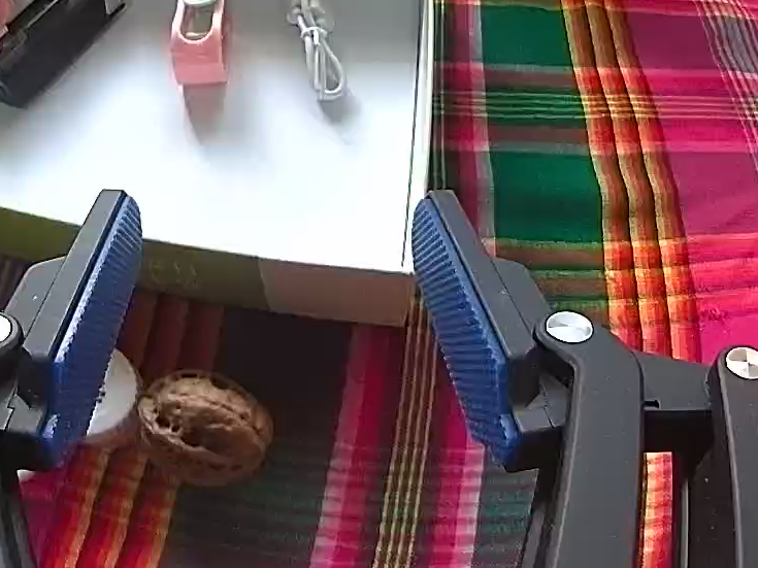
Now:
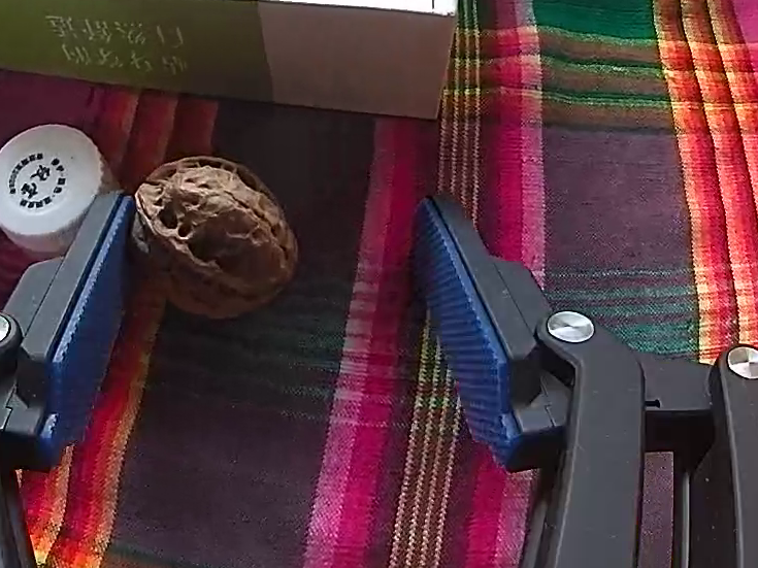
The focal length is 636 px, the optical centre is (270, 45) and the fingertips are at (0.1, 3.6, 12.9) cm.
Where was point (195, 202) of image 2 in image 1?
[179, 407]
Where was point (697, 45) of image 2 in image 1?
[640, 244]
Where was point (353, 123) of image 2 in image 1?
[333, 331]
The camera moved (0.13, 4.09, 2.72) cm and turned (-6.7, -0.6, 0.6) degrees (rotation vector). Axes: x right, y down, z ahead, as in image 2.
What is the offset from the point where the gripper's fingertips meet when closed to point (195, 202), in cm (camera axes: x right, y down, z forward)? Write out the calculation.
Match in image 1: (179, 407)
Lens distortion: too large to triangulate
Estimated depth ≈ 11.0 cm
Right of the camera = (x − centre x) × depth / focal length = (195 − 270) × 11.0 / 636 = -1.3 cm
Down from the camera = (y − centre y) × depth / focal length = (202 − 45) × 11.0 / 636 = 2.7 cm
Offset = (right, down, depth) − fingertips = (-1.3, 2.7, 11.0) − (0.1, 3.6, 12.9) = (-1.4, -0.9, -1.9) cm
Between the fingers? maybe
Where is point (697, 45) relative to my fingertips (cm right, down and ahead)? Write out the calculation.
Match in image 1: (640, 244)
Lens distortion: too large to triangulate
Estimated depth ≈ 14.5 cm
Right of the camera ≈ 11.6 cm
Down from the camera ≈ 0.0 cm
Offset = (right, down, depth) − fingertips = (11.6, 0.0, 14.5) − (0.1, 3.6, 12.9) = (11.5, -3.6, 1.6) cm
Between the fingers? no
